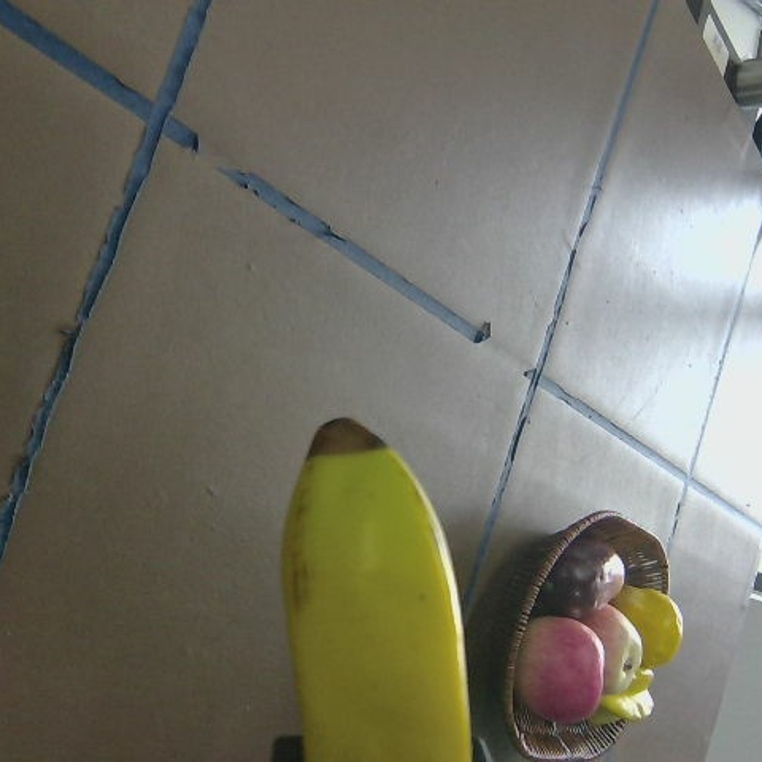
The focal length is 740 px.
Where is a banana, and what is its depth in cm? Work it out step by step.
Location: (370, 591)
Edge pixels: (285, 603), (454, 584)
Apparent span = √((454 − 285)² + (603 − 584)²) = 170 px
Real span ≈ 3.0 cm
Depth = focal length × real span ÷ apparent span = 740 × 3.0 ÷ 170 = 13.1 cm
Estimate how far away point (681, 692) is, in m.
1.014
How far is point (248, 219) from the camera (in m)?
0.401
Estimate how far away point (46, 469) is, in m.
0.345
